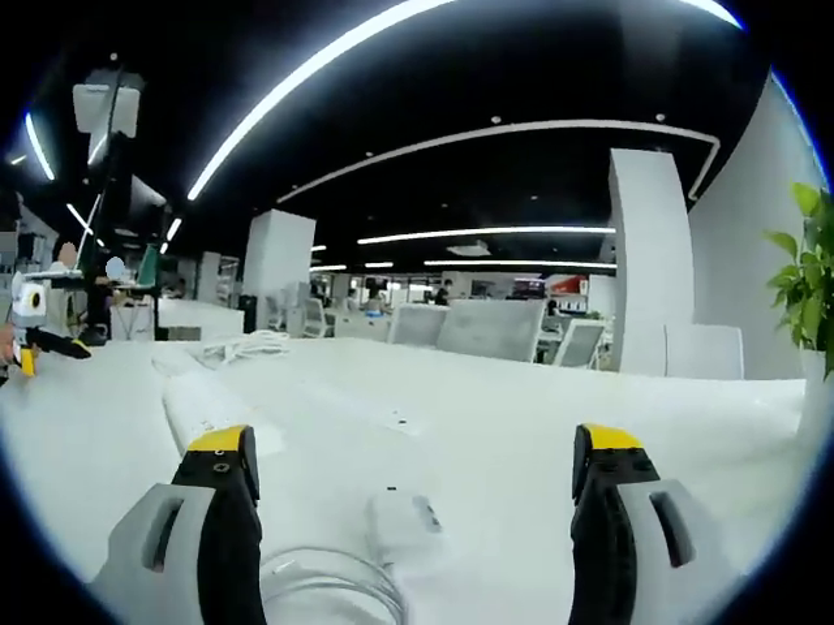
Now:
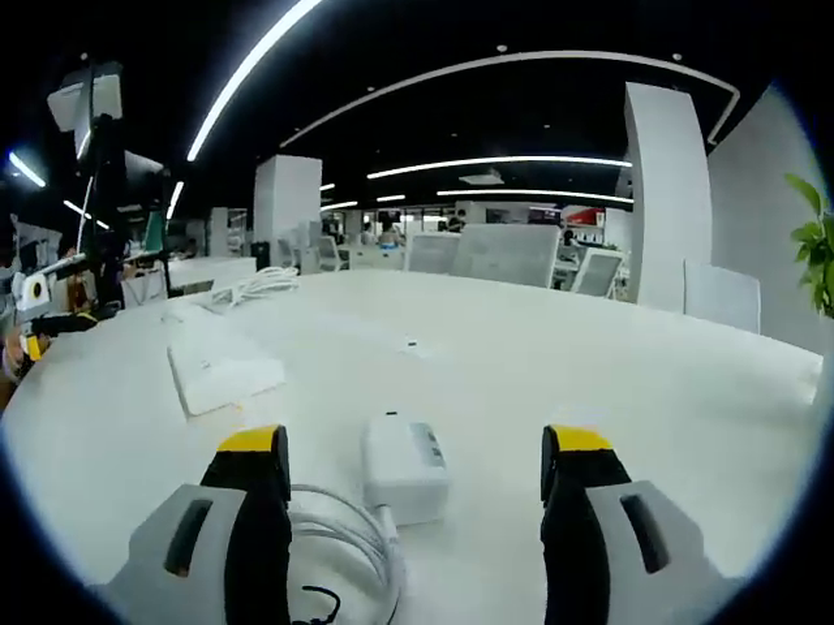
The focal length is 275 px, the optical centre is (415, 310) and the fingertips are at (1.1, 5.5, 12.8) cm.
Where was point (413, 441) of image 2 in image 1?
[415, 513]
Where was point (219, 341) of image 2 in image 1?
[213, 398]
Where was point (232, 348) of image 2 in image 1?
[226, 408]
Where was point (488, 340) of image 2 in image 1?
[473, 418]
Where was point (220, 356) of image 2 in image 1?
[215, 414]
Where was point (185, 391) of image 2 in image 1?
[183, 445]
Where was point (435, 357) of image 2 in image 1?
[425, 436]
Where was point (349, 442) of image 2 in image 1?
[351, 509]
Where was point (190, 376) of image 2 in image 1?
[185, 431]
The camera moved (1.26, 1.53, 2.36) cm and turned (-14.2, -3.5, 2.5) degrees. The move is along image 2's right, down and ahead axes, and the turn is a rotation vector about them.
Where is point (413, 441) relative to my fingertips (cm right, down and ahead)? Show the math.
Match in image 1: (415, 513)
Lens distortion: large, but it has little effect on this depth
With the camera's turn undone = (415, 513) rotated by (14.2, 3.5, -2.5) degrees = (437, 422)
Disparity in x = 437 - 413 = 24 px
Pixels from centre = 437 - 415 = 22 px
Depth = (focal length · move right - pixels from centre · move ahead) / disparity = (275 · 1.26 - 22 · 2.36) / 24 = (346.5 - 51.92) / 24 = 294.58 / 24 = 12.3 cm
Right of the camera ≈ -0.1 cm
Down from the camera ≈ 6.4 cm
From the fingertips = (right, down, depth) - fingertips = (-0.1, 6.4, 12.3) - (1.1, 5.5, 12.8) = (-1.2, 0.9, -0.5) cm
Between the fingers? yes
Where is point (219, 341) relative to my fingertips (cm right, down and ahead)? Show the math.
Match in image 1: (213, 398)
Lens distortion: too large to triangulate
Depth ≈ 22.7 cm
Right of the camera ≈ -20.0 cm
Down from the camera ≈ 3.2 cm
From the fingertips = (right, down, depth) - fingertips = (-20.0, 3.2, 22.7) - (1.1, 5.5, 12.8) = (-21.1, -2.3, 9.9) cm
Between the fingers? no
